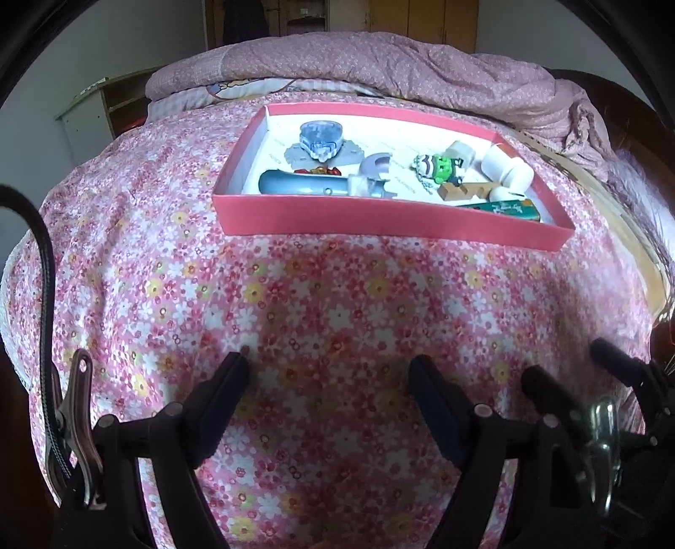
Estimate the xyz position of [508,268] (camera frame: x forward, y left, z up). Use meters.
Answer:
(0.152, -0.130, 0.014)

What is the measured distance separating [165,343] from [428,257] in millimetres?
162

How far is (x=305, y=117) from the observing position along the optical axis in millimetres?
235

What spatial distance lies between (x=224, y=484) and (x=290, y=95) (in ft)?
1.820

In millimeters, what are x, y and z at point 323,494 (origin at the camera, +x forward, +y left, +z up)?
(85, 1, -88)

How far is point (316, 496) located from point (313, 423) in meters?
0.035

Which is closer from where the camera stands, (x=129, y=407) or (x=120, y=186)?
(x=129, y=407)

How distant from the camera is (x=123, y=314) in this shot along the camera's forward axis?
0.410ft

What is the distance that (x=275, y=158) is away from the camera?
20.6cm

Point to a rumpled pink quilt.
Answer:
[422,72]

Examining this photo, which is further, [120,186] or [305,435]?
[120,186]

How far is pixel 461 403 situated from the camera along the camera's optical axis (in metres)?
0.074

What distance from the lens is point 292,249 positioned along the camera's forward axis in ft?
0.500

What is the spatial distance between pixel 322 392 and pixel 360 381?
1.9 cm

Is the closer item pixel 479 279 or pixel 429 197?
pixel 479 279

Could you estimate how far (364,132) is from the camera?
0.793ft

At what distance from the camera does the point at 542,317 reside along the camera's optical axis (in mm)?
132

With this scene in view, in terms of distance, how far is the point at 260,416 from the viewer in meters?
0.104
